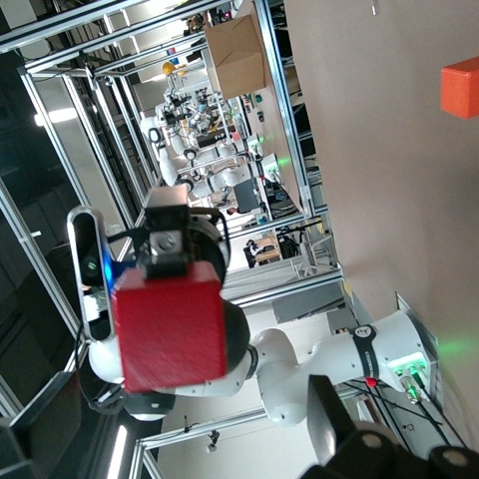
(1) Viewing this image upside down (turned, not mirrored), which side of the red block at column 170, row 318 is the orange cube at column 475, row 84 on, left or right?
[1] right
[2] left
Solution: [2] left
(2) Making a two-panel strip of the orange cube at column 475, row 84 and the red block at column 170, row 318 arranged as they are in the photo, which panel goes on the left, the orange cube at column 475, row 84 or the red block at column 170, row 318?
[1] the red block
[2] the orange cube
Solution: [1] the red block
(3) Which is safer from a crop that removes the bottom part of the photo, the orange cube at column 475, row 84 or the red block at column 170, row 318?
[1] the orange cube
[2] the red block
Solution: [1] the orange cube
(4) In a nearest-first ordering of the orange cube at column 475, row 84 and the red block at column 170, row 318 by distance from the camera, would placing the red block at column 170, row 318 first be wrong or correct?
[1] wrong
[2] correct
Solution: [2] correct
(5) Dragging both straight at the camera, does the red block at column 170, row 318 reach it after the orange cube at column 475, row 84?
[1] no
[2] yes
Solution: [1] no
